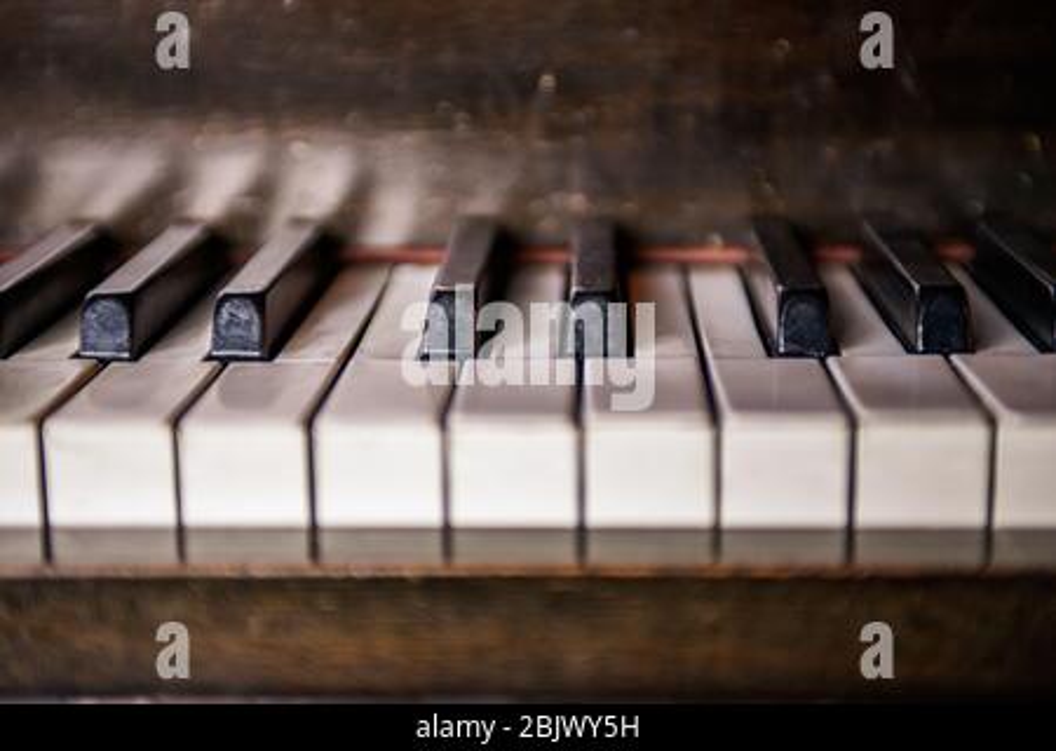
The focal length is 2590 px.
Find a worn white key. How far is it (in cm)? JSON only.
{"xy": [906, 440], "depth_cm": 45.1}
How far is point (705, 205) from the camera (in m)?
0.552
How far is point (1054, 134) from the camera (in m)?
0.545
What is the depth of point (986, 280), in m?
0.529
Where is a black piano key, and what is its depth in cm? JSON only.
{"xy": [149, 292], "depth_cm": 50.9}
